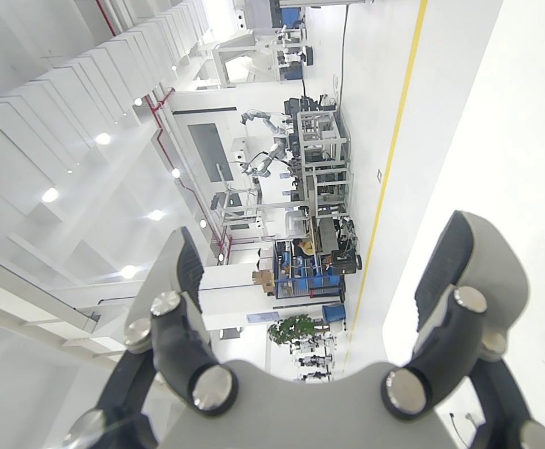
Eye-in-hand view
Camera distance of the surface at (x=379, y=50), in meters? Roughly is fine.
2.31 meters
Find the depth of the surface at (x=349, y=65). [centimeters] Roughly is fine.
348 centimeters
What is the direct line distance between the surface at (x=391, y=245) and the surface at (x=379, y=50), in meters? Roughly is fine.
2.02 meters
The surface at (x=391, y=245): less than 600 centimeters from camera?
Yep
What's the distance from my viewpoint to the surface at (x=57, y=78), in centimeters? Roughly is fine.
312 centimeters
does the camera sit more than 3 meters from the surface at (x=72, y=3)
Yep
